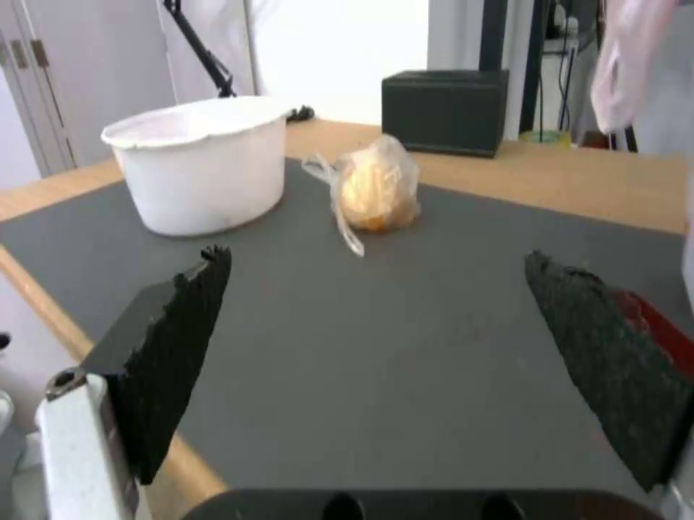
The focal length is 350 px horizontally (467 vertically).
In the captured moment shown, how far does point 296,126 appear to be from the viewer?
893mm

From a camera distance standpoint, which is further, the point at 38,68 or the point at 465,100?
the point at 38,68

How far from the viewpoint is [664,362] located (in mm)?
75

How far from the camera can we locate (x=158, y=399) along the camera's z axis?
0.085m

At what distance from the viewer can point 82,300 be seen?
364 millimetres

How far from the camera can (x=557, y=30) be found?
5.662ft

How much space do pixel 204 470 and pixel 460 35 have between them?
0.863 metres

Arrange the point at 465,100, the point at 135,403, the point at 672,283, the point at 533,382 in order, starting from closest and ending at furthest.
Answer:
1. the point at 135,403
2. the point at 533,382
3. the point at 672,283
4. the point at 465,100

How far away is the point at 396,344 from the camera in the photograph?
0.953 feet

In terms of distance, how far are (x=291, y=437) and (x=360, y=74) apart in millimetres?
744

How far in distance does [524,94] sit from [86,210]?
1.307 m

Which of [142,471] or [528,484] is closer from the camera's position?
[142,471]

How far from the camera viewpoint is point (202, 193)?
0.395 metres

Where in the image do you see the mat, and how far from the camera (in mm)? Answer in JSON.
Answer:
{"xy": [404, 303], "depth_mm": 328}

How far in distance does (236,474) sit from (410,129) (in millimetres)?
534

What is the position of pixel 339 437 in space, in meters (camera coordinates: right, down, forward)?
(-0.005, 0.087, 0.232)

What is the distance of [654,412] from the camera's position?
7.6cm

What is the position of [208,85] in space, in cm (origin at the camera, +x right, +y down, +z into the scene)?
(-44.5, -42.2, 113.5)
